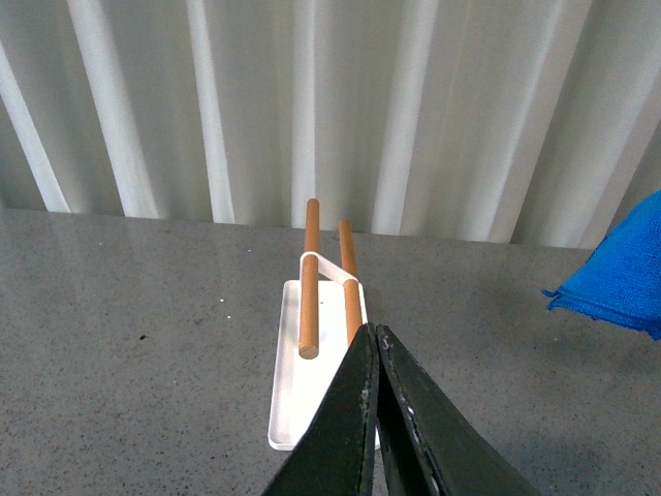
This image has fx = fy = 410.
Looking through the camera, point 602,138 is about 610 mm away.
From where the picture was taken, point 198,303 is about 542 mm away.
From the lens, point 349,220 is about 742 mm away.
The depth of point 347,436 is 64 mm.
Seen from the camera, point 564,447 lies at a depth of 389 mm.
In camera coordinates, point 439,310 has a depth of 556 mm.
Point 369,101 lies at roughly 618 mm from the camera.
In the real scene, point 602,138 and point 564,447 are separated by 459 mm, point to point.
